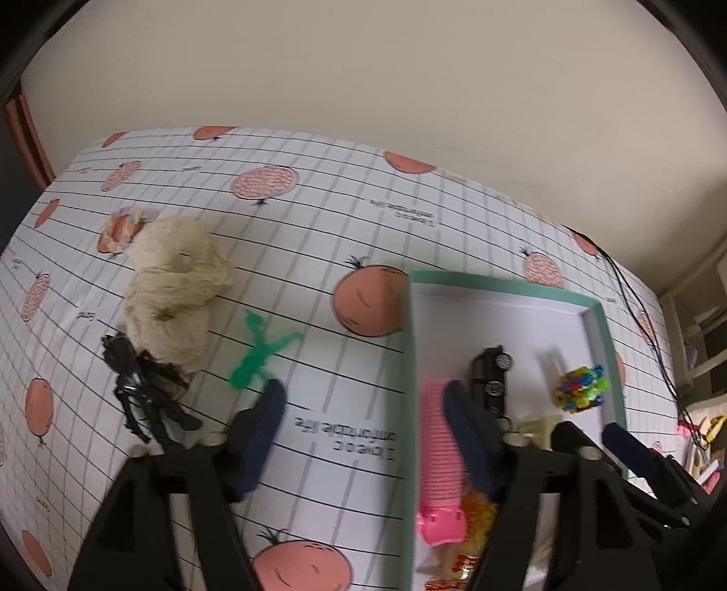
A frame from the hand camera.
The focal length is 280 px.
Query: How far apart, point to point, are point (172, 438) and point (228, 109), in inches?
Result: I'd say 16.9 in.
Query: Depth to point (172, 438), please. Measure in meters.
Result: About 0.146 m.
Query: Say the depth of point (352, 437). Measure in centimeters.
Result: Somewhere near 16.9 cm.
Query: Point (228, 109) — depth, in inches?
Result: 11.9 in from the camera.
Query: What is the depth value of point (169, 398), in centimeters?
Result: 14.3 cm.
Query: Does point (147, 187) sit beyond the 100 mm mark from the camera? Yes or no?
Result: yes
